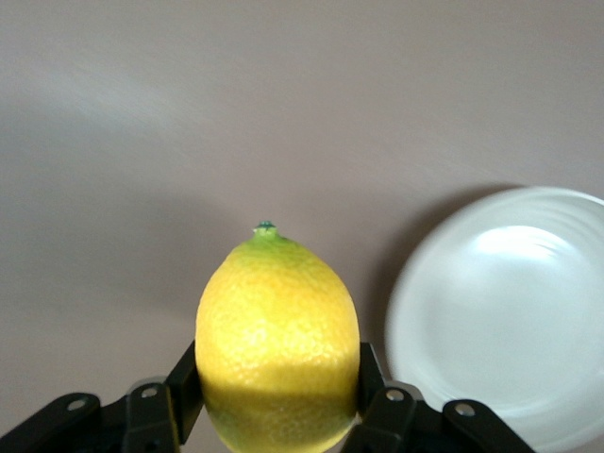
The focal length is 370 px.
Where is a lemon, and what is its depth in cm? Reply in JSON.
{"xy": [277, 326], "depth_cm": 11.6}
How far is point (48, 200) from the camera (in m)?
0.255
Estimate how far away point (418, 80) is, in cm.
24.9
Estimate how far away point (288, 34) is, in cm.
24.1
